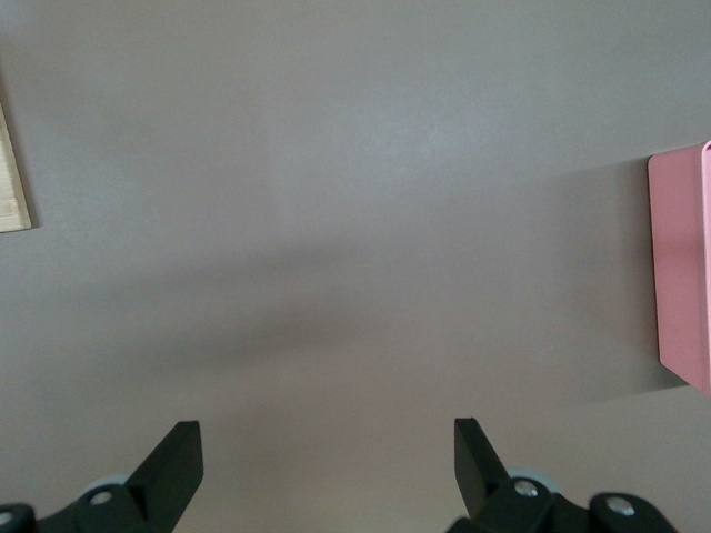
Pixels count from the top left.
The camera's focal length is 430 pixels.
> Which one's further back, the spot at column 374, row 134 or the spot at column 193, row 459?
The spot at column 374, row 134 is deeper.
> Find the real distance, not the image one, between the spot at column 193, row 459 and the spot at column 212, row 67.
Looks like 0.518 metres.
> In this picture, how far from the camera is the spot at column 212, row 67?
0.535 metres from the camera.
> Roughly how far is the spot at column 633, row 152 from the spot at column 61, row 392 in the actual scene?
Just about 0.854 metres.
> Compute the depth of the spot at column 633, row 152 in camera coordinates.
Roughly 0.564 metres from the viewpoint.
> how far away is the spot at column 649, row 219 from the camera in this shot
It's 0.580 metres away.
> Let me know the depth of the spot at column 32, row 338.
Roughly 0.590 metres.
